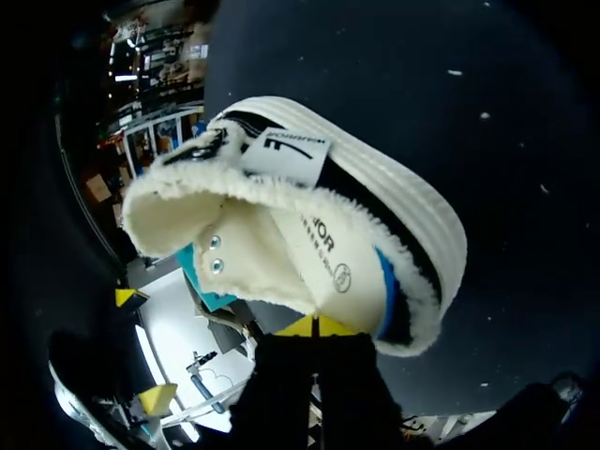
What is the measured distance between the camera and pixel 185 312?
2964 mm

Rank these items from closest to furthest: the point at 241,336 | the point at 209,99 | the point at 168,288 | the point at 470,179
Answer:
the point at 470,179, the point at 209,99, the point at 241,336, the point at 168,288

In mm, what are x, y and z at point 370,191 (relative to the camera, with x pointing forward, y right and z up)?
(71, 22, 18)

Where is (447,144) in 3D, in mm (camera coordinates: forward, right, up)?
(65, 60, 42)

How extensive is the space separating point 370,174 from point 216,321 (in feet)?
7.796

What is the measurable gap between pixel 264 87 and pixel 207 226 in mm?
141

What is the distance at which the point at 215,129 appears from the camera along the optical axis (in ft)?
0.399

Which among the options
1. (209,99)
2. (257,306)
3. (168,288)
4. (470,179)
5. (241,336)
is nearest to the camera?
(470,179)

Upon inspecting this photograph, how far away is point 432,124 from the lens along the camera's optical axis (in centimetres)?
6.6

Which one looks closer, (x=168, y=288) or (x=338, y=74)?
(x=338, y=74)

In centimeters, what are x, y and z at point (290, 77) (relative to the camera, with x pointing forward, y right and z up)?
(11.6, -1.8, 12.9)

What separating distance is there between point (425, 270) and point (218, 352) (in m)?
3.559

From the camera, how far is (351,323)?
8.6 cm

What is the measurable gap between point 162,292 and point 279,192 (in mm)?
4403

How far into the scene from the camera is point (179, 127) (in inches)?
66.53

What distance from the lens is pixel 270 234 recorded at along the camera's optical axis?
0.440ft

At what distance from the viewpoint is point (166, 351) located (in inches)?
93.30

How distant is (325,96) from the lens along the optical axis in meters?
0.103

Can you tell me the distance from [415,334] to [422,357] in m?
0.097

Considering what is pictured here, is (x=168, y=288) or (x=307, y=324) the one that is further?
(x=168, y=288)

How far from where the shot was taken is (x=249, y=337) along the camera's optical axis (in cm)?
127.3

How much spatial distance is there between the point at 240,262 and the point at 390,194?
4.03 inches

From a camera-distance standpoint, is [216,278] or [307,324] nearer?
[307,324]
